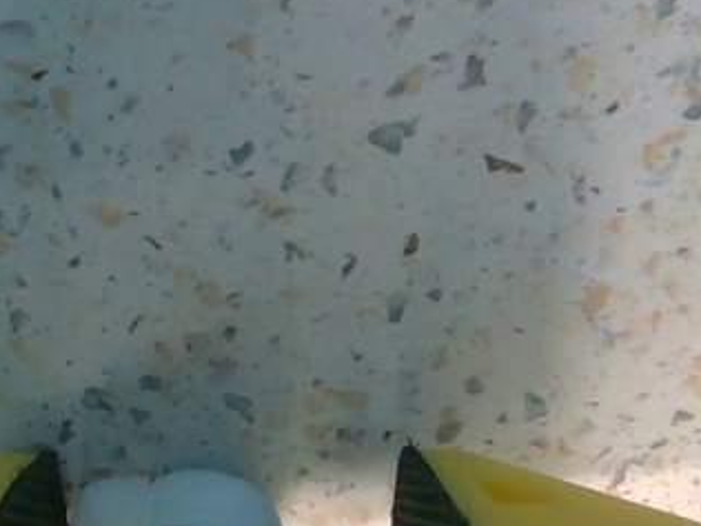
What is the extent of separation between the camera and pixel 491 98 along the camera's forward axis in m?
0.087

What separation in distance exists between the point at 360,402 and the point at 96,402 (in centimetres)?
2.8

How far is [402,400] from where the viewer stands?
0.097 meters

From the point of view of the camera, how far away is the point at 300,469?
0.321 feet

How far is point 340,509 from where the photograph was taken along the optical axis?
10.1cm

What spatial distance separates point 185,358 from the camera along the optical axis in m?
0.090

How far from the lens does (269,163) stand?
3.30 inches

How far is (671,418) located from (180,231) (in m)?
0.060

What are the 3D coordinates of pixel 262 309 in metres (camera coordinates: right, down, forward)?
(-0.009, 0.005, 0.090)

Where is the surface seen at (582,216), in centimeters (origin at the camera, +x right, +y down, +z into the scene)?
(2.3, -0.5, 9.4)

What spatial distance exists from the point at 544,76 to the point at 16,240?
0.054 metres

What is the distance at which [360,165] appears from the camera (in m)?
0.086

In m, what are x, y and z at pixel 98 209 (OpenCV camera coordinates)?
(-0.024, -0.005, 0.082)

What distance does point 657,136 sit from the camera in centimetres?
9.2

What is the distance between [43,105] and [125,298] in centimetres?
2.1

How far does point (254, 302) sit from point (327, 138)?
0.73 inches

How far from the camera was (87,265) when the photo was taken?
8.3 centimetres

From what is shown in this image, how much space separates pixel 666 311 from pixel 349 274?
36 mm
